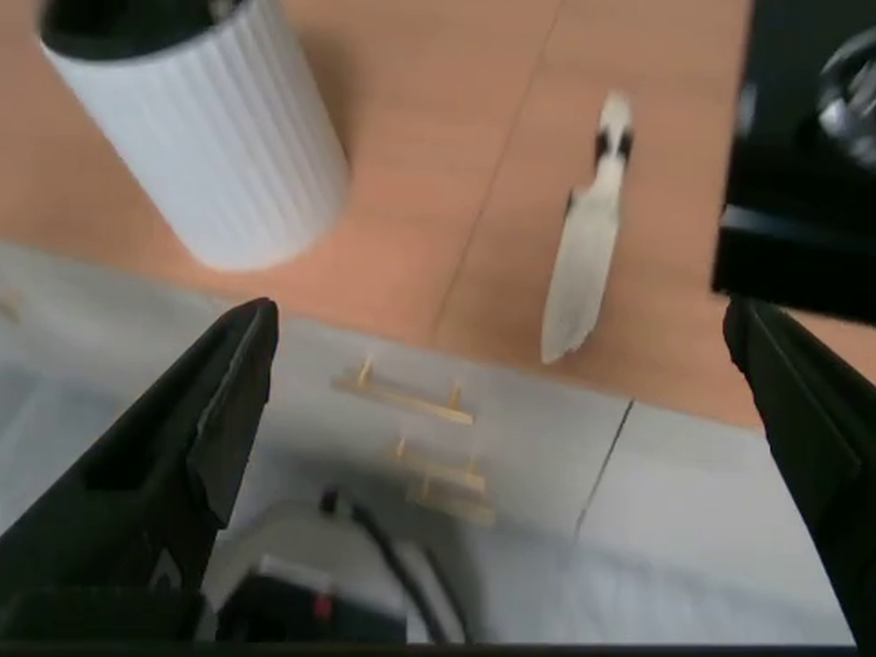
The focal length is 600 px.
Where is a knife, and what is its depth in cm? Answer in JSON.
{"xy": [588, 232], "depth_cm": 45.1}
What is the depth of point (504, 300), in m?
0.45
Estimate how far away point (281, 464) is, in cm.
125.5
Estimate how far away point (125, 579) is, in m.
0.07
